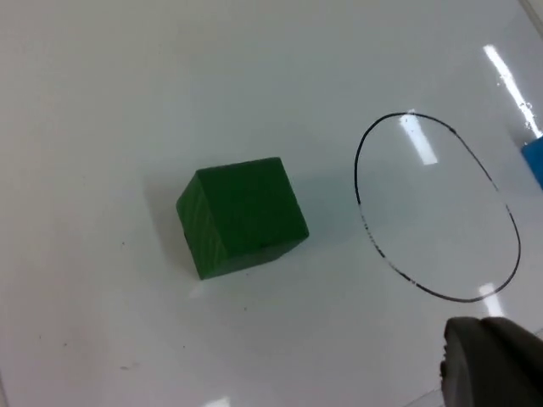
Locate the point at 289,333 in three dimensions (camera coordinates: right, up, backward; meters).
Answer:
(0.009, -0.070, -0.304)

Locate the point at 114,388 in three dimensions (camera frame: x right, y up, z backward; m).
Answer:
(-0.078, -0.086, -0.255)

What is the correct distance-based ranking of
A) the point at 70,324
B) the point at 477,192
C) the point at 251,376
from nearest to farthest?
1. the point at 70,324
2. the point at 251,376
3. the point at 477,192

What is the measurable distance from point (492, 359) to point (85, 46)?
0.312 meters

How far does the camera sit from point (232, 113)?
0.354m

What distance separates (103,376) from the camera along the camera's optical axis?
0.256m

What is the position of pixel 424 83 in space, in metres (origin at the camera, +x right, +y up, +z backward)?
(0.128, 0.111, -0.448)

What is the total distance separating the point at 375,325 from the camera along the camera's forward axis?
0.329 metres

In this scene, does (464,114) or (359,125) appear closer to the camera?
(359,125)

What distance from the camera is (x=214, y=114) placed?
34.7 centimetres

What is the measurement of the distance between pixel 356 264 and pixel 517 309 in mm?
134

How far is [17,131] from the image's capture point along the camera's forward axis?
29.0 centimetres

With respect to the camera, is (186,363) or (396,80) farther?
(396,80)

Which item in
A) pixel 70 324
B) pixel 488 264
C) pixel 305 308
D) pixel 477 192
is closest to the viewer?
pixel 70 324

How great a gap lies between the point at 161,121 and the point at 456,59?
0.964ft

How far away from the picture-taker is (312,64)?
0.404 m

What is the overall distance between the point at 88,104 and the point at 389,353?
238 mm

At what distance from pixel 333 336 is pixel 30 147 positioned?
8.04 inches

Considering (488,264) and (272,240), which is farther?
(488,264)

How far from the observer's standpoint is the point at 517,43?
21.20 inches

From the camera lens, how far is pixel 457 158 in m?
0.425

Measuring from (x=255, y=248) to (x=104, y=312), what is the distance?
8.5 cm

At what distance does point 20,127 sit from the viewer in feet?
0.957
